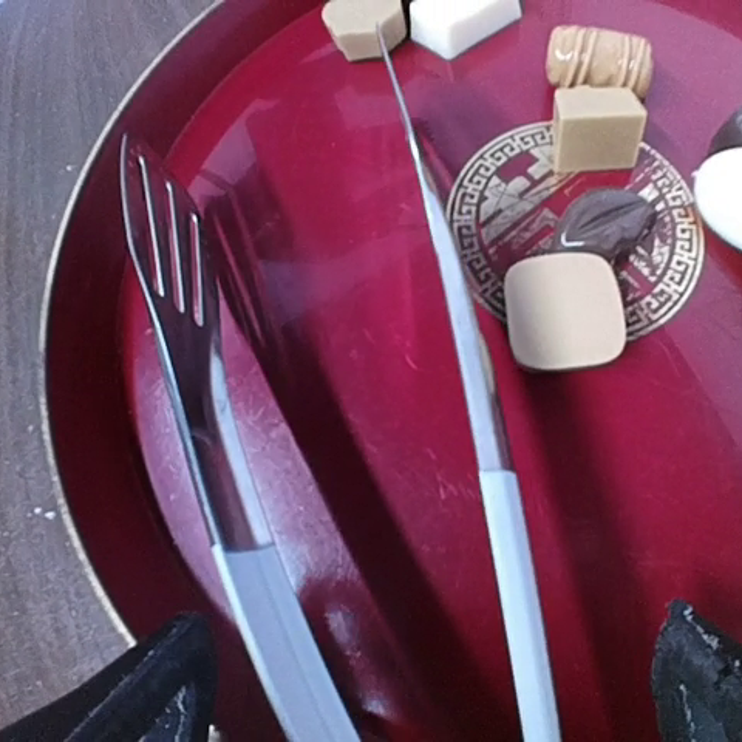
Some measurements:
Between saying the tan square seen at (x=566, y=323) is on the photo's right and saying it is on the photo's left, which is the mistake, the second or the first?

The second.

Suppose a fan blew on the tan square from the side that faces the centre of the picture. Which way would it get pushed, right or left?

Right.

